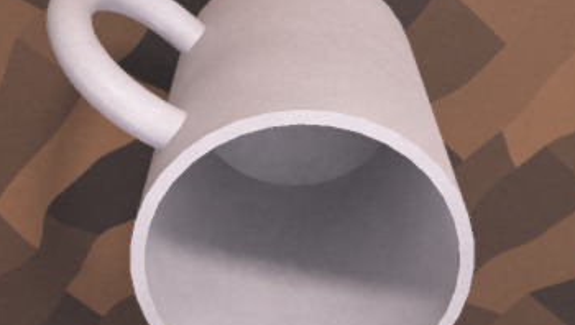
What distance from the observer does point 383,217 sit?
0.271 m

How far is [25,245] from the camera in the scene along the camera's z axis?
32.6 cm

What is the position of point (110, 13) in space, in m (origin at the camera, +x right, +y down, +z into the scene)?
(-0.053, -0.044, 0.291)

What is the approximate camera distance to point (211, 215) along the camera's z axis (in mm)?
272

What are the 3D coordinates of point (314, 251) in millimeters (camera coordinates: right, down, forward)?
(8, 25, 274)

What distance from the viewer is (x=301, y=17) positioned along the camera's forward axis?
24.1 centimetres

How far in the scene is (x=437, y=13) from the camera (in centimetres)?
29.2

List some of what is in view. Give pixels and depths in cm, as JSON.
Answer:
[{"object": "mug", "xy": [286, 209], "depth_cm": 29.7}]

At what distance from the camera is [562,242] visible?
1.070 ft

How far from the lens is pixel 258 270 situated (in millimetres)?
262

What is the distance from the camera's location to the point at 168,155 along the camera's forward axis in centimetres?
19.9
